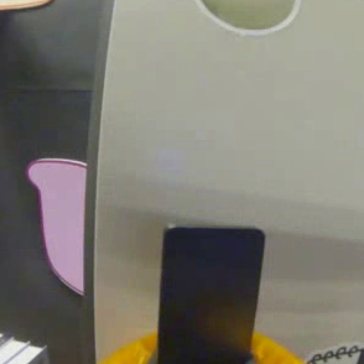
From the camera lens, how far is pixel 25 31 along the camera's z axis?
2.109 feet

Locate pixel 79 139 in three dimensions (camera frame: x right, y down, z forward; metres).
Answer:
(-0.163, -0.077, 0.630)

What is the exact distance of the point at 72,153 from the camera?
632mm

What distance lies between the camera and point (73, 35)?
62.8 centimetres

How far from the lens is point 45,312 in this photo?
646mm

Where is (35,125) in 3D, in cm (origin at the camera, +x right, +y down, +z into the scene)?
(-24.5, -10.6, 64.0)

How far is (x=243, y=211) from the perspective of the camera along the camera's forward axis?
145 mm

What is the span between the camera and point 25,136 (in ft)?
2.11

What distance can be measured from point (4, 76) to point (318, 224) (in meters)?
0.66

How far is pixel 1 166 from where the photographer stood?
64.9 cm

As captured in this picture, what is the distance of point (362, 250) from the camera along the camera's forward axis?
0.15 meters

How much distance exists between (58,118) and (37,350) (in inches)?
16.71

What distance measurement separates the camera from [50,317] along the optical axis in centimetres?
64.5

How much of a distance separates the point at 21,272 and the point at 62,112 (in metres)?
0.32

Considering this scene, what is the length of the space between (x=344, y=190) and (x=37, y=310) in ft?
2.11

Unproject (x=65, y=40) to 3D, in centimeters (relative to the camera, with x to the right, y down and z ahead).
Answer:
(-20.1, -27.4, 63.1)
